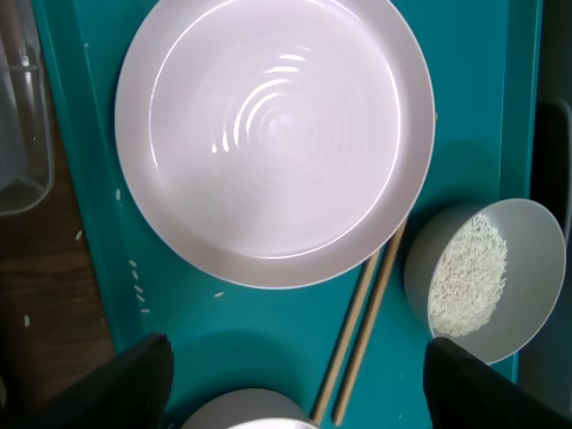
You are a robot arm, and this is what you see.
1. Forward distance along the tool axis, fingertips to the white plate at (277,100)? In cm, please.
16.4 cm
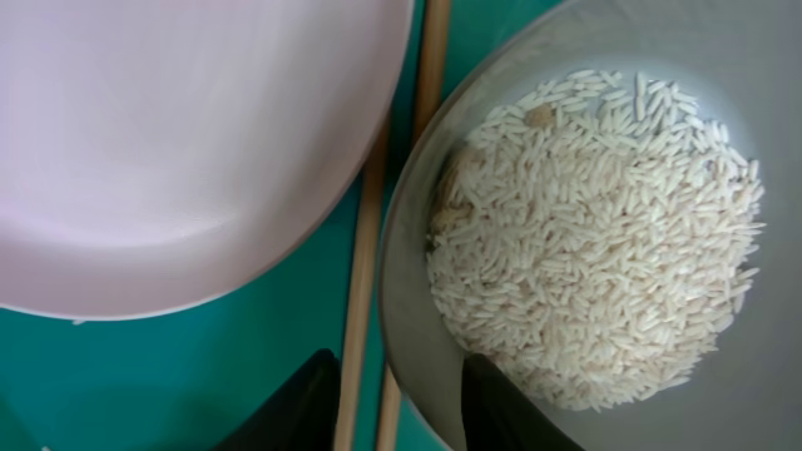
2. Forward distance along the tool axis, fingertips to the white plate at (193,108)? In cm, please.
4.8 cm
